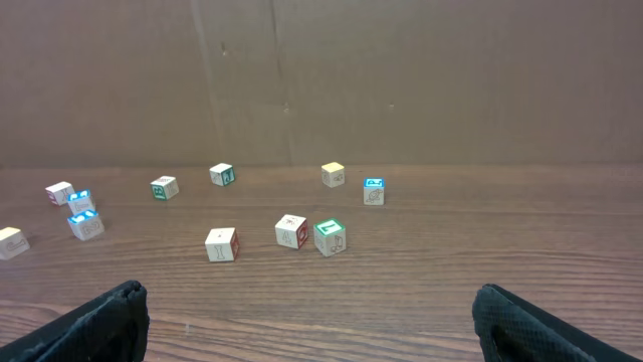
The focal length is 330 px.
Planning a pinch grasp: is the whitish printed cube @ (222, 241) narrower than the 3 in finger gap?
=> Yes
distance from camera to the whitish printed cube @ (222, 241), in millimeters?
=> 388 mm
